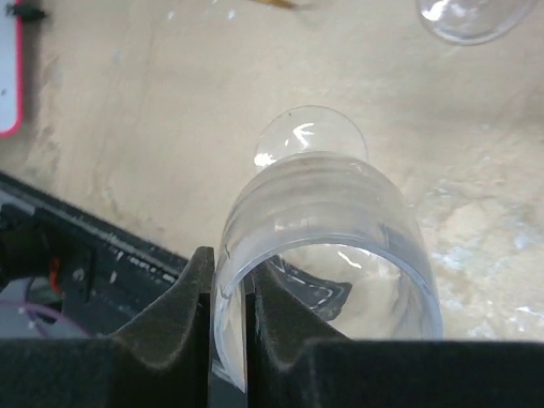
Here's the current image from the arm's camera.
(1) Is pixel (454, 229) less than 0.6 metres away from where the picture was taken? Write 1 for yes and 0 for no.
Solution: 1
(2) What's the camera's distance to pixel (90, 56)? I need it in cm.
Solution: It's 50 centimetres away.
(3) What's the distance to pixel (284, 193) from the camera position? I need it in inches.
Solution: Roughly 6 inches.
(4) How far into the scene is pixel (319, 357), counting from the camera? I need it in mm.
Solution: It's roughly 33 millimetres from the lens.
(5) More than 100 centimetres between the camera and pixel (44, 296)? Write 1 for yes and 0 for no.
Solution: 0
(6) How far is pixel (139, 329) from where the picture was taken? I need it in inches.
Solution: Estimated at 3 inches.
